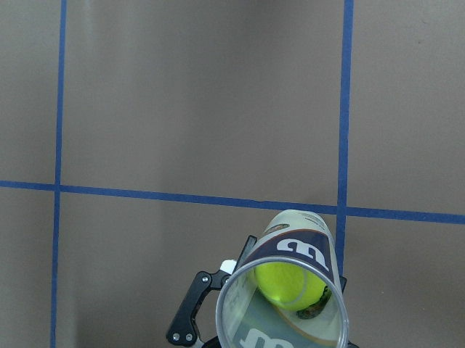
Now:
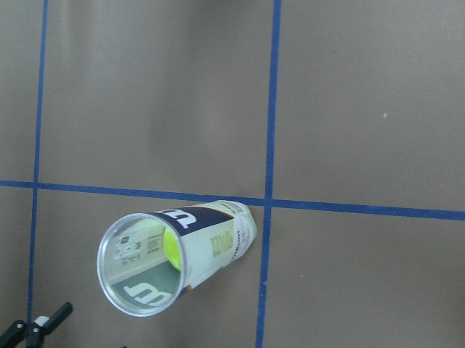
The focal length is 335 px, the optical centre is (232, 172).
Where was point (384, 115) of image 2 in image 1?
out of view
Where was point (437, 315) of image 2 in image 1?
out of view
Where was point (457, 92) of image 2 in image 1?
out of view
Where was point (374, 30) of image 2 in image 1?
out of view
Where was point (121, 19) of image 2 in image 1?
out of view
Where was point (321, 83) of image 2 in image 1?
[463, 59]
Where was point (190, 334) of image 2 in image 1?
out of view
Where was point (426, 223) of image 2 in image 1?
out of view
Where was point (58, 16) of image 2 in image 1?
out of view
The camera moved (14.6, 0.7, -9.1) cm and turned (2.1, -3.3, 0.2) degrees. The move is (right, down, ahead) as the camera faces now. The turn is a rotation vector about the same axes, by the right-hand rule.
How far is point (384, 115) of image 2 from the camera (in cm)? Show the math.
Match in image 1: out of view, so can't triangulate
Depth ≈ 40.2 cm
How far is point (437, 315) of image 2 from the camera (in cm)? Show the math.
Match in image 1: out of view, so can't triangulate
Depth ≈ 37.8 cm
